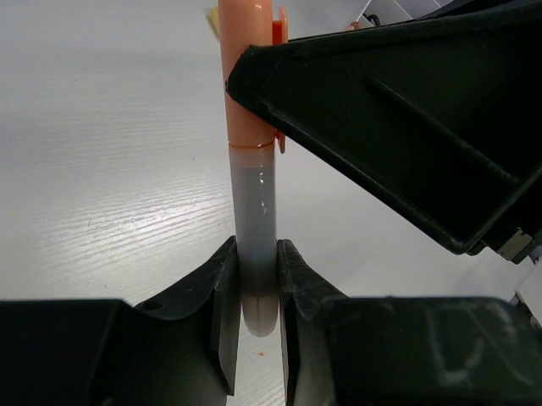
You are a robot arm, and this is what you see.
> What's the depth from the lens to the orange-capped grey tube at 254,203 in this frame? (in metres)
0.111
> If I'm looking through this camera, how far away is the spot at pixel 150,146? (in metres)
0.289
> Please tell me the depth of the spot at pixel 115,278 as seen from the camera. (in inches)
9.2
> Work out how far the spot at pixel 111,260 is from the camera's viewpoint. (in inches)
9.3
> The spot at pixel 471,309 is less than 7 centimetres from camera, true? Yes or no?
yes
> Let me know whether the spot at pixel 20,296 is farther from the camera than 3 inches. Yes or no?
yes
